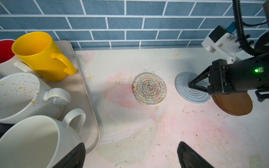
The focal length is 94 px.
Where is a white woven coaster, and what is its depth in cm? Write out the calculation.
Location: (149, 88)
Edges: (132, 89), (166, 89)
Size in the image = 166 - 132 = 34 px
True size ≈ 10.6 cm
Distance = focal length * true size / size in the image = 94 * 10.6 / 34 = 29.3 cm
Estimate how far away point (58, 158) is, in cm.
13.2
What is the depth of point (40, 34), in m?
0.23
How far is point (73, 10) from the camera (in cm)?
27.1
